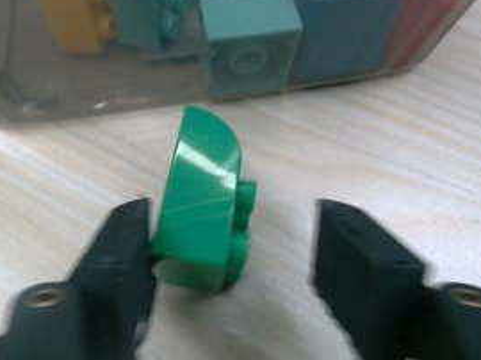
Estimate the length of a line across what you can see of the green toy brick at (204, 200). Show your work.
True size ≈ 2.2 cm
Edge pixels: (164, 191), (251, 212)
Size in the image = √((251 − 164)² + (212 − 191)²) = 89 px
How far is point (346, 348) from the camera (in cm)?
11.7
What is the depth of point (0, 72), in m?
0.123
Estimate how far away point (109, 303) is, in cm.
6.8
